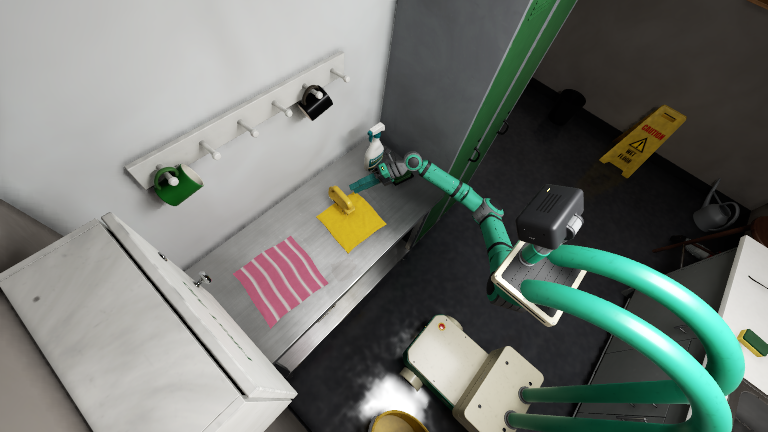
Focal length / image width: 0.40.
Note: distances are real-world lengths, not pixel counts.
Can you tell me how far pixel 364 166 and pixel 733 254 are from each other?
6.568 ft

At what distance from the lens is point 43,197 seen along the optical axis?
72.1cm

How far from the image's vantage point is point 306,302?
1.260m

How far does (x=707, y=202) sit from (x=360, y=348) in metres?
3.252

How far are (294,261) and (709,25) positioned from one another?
3323 mm

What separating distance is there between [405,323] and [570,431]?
1.133 metres

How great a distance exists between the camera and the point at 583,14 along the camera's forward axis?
283.4 centimetres

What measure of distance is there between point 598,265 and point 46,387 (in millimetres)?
994

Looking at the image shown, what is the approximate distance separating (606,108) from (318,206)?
315.0cm

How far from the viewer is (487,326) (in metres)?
2.206

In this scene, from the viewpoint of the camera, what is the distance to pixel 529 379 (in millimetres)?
1676

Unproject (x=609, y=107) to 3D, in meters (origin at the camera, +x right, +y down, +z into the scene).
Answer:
(2.176, -1.047, 3.144)

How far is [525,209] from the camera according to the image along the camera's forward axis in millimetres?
728

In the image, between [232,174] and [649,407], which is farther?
[649,407]

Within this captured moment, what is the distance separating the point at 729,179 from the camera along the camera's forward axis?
2.854m

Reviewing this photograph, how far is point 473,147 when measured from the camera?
1659mm

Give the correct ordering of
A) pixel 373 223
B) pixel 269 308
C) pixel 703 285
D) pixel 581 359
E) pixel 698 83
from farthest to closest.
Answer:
pixel 698 83
pixel 581 359
pixel 703 285
pixel 373 223
pixel 269 308

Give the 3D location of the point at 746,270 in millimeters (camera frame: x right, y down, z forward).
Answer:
(1750, 263, 1572)

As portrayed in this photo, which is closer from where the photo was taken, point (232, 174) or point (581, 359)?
point (232, 174)

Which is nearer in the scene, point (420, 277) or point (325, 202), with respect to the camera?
point (325, 202)

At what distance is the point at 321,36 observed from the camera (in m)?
1.031

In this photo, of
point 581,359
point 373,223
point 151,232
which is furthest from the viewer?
point 581,359

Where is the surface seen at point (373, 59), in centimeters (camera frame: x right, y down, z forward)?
(-4.3, -63.4, 131.9)
